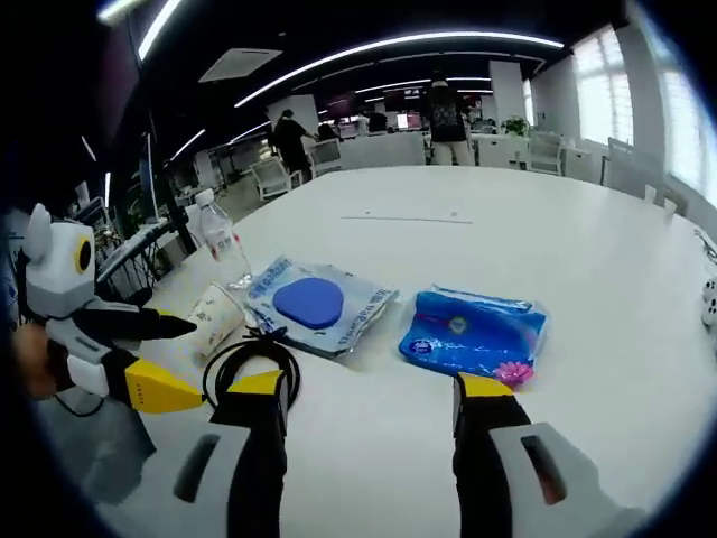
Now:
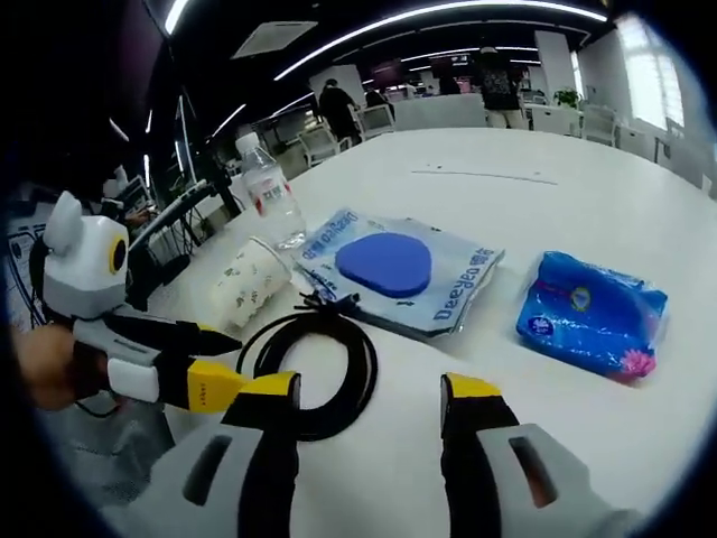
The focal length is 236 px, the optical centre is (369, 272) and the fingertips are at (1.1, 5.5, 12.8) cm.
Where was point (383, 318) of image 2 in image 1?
[304, 344]
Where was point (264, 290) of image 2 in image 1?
[227, 329]
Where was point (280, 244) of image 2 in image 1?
[231, 285]
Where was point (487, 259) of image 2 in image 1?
[382, 298]
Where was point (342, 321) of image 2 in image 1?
[276, 346]
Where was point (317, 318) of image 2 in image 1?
[259, 345]
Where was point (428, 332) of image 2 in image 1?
[333, 352]
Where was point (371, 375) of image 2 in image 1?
[294, 383]
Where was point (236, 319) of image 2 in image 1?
[204, 351]
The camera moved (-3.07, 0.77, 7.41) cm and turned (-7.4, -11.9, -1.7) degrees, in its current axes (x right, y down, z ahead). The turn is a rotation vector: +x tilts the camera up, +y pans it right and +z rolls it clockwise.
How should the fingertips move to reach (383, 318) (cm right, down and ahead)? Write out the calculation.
Match in image 1: (304, 344)
Lens distortion: too large to triangulate
Depth ≈ 18.1 cm
Right of the camera = (x - centre x) × depth / focal length = (383 - 369) × 18.1 / 236 = 1.1 cm
Down from the camera = (y - centre y) × depth / focal length = (318 - 272) × 18.1 / 236 = 3.5 cm
From the fingertips = (right, down, depth) - fingertips = (1.1, 3.5, 18.1) - (1.1, 5.5, 12.8) = (0.0, -2.0, 5.3) cm
Would closing now pinch that exact spot? no
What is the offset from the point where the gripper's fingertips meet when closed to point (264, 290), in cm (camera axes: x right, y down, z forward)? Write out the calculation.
Match in image 1: (227, 329)
Lens distortion: too large to triangulate
Depth ≈ 21.9 cm
Right of the camera ≈ -10.5 cm
Down from the camera ≈ 1.8 cm
From the fingertips = (right, down, depth) - fingertips = (-10.5, 1.8, 21.9) - (1.1, 5.5, 12.8) = (-11.6, -3.7, 9.1) cm
Would closing now pinch that exact spot? no
